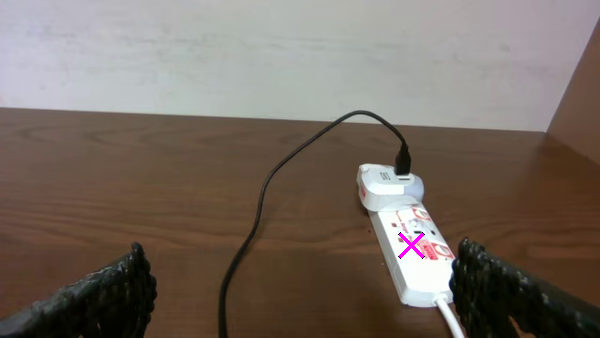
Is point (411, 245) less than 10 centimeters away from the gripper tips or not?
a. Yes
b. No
b
